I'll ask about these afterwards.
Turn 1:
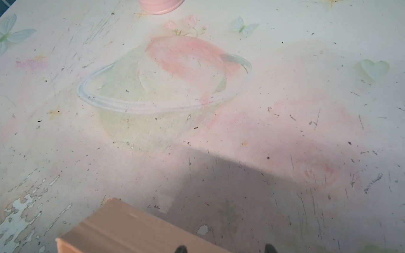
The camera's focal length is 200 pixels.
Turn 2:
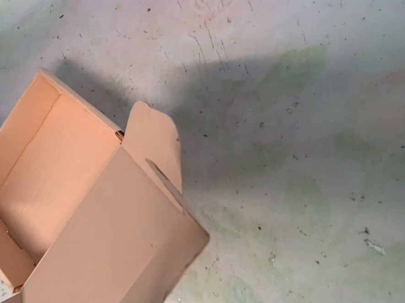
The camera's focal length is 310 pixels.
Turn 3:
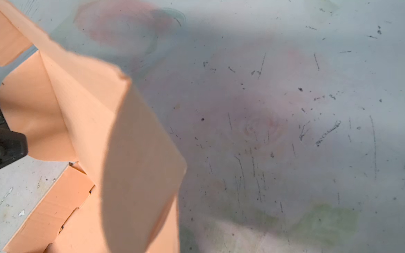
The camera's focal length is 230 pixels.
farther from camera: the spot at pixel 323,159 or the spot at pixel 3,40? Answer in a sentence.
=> I'd go with the spot at pixel 323,159.
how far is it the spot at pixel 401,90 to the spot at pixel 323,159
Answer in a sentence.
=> They're about 8.5 cm apart.
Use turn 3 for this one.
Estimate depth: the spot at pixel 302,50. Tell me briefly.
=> About 25.9 cm from the camera.
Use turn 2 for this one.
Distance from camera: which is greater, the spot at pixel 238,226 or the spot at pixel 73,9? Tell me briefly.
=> Farther: the spot at pixel 73,9
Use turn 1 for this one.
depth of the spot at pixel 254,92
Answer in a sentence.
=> I'd estimate 27.9 cm.
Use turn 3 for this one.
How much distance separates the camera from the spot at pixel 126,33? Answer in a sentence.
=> I'd say 31.9 cm.
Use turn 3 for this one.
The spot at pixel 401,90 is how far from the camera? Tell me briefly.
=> Roughly 22.6 cm.
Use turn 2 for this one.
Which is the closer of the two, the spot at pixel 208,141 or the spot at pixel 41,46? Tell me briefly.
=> The spot at pixel 208,141, by the look of it.
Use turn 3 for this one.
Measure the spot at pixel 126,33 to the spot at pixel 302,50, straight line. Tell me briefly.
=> 21.5 cm or so.
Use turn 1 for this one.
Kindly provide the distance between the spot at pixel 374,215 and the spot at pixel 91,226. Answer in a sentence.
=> It comes to 25.1 cm.
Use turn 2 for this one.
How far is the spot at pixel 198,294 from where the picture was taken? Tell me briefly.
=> 23.9 cm from the camera.
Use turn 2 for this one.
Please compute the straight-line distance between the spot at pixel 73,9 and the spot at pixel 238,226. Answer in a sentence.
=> I get 26.1 cm.
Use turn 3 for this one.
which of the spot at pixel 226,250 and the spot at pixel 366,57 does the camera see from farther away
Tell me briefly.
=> Looks like the spot at pixel 366,57.
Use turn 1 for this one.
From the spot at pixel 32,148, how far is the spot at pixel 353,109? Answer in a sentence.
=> I'd say 45.1 cm.
